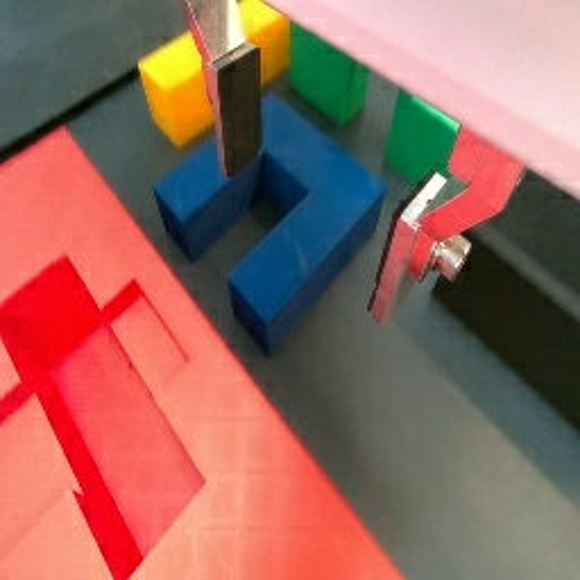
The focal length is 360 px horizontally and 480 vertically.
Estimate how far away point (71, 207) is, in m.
0.171
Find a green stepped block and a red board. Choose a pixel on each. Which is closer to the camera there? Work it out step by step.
Green stepped block: at (322, 75), depth ≈ 27.1 cm
Red board: at (173, 461), depth ≈ 16.5 cm
Comparison: 16.5 < 27.1
Closer to the camera: red board
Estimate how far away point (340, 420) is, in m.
0.183
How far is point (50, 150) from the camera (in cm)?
18.8
